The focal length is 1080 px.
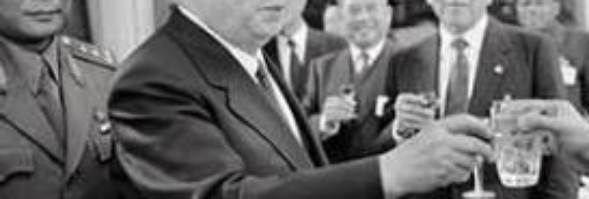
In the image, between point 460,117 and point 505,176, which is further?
point 505,176

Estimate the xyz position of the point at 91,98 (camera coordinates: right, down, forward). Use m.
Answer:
(-0.35, 0.00, 1.94)

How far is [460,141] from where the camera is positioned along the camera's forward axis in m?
1.59

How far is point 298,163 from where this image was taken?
1792 mm

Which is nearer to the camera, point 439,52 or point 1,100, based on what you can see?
point 1,100

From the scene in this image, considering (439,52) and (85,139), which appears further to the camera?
(439,52)

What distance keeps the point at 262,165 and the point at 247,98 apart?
0.12 metres

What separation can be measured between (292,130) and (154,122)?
26 centimetres

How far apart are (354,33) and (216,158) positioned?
3.01 metres

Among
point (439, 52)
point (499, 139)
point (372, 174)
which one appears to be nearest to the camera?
point (372, 174)

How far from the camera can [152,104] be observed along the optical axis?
66.5 inches

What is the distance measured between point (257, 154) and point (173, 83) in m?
0.17

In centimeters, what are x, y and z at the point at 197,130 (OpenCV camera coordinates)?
(-15, 5, 167)

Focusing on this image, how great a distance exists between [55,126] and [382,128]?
1.28 m

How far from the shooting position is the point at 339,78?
412 centimetres

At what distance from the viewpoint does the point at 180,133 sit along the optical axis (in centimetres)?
167

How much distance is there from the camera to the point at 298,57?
16.8ft

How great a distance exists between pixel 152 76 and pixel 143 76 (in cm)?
2

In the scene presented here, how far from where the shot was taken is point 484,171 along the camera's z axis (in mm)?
2782

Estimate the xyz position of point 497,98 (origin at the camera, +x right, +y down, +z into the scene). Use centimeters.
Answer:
(57, 0, 297)

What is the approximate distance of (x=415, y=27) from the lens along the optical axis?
851 cm

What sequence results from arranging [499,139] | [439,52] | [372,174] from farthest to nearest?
[439,52] > [499,139] > [372,174]

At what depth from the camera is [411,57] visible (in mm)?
3128
